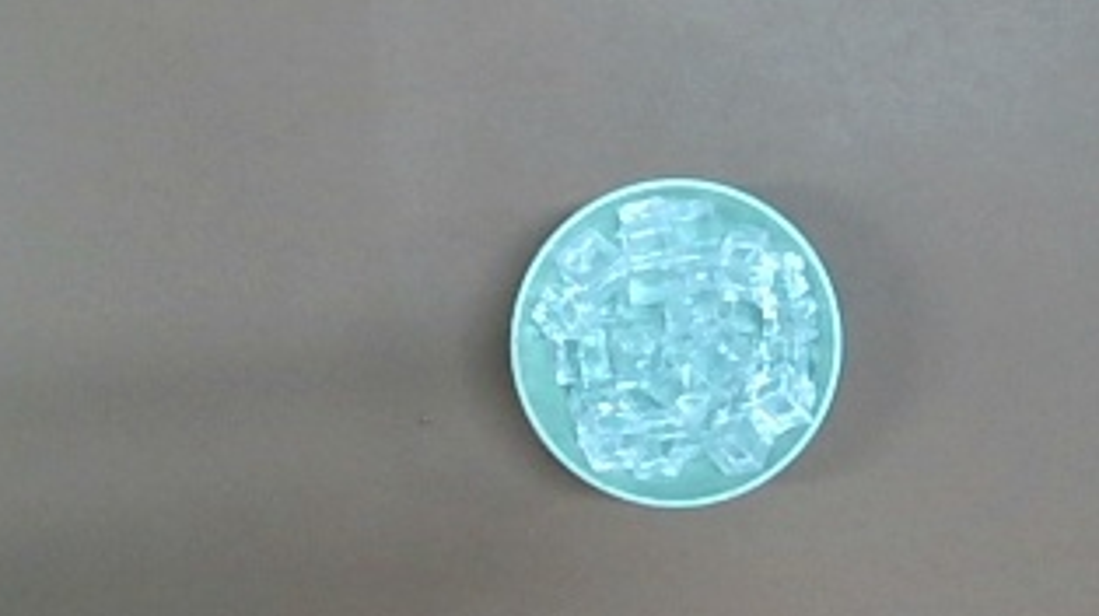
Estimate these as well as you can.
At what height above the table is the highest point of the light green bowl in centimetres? About 5.2cm
